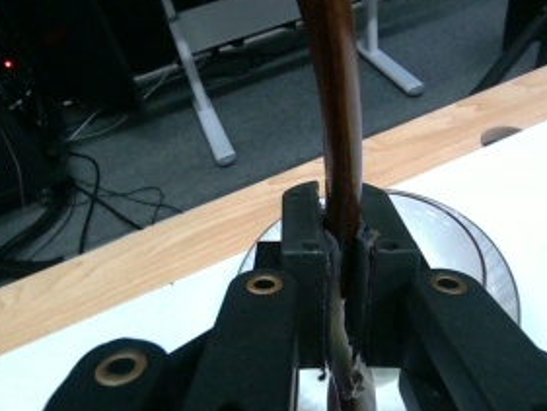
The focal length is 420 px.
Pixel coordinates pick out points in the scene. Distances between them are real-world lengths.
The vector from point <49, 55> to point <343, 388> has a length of 6.2 ft.
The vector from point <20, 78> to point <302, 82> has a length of 3.5 ft.
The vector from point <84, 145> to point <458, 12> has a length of 6.0 ft.
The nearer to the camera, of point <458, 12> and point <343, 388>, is point <343, 388>.
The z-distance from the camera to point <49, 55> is 5.4 ft.
